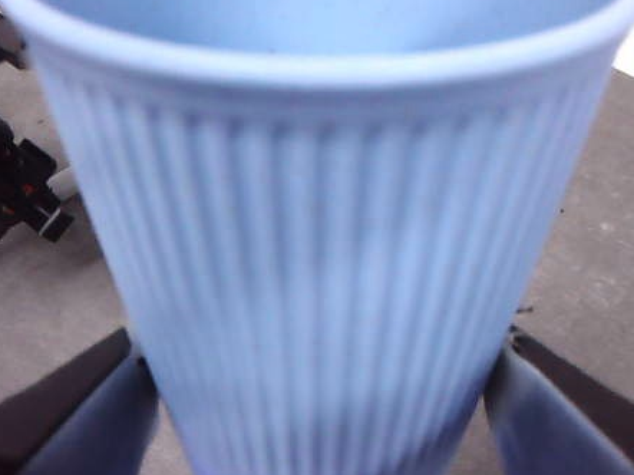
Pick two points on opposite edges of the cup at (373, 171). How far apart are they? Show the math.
Actual span ≈ 6.3 cm
Endpoints: (113, 276), (607, 78)
Apparent span = sqrt((607 - 113)^2 + (276 - 78)^2) = 532 px
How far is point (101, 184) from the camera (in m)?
0.071
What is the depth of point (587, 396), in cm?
9.6
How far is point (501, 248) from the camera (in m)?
0.074
